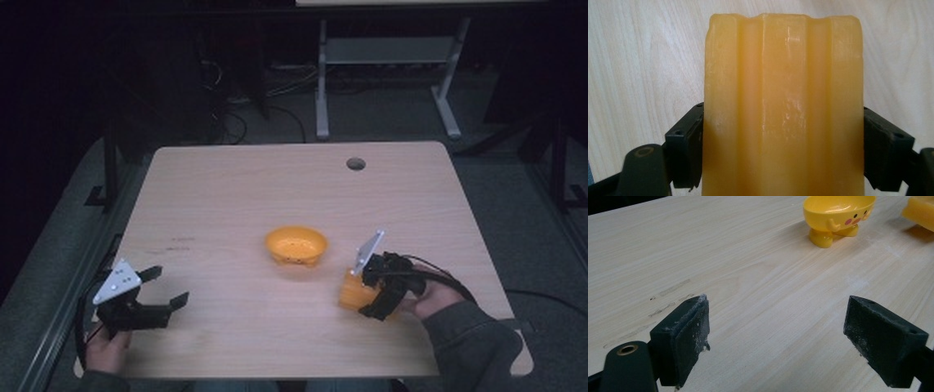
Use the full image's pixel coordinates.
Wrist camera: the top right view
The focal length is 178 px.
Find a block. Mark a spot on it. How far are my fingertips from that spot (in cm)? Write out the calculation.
Where the fingertips would meet: pixel (774, 108), depth ≈ 11.2 cm
Block: pixel (784, 106), depth ≈ 7.2 cm
Forward = object depth - fingertip depth = 7.2 - 11.2 = -4.0 cm
Right of the fingertips ≈ 0.1 cm
Down from the fingertips ≈ -0.3 cm
Straight-line distance = √(forward² + right² + down²) = √((-4.0)² + 0.1² + (-0.3)²) = 4.0 cm
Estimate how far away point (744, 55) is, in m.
0.076
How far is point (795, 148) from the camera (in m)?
0.072
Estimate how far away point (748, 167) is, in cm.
7.2
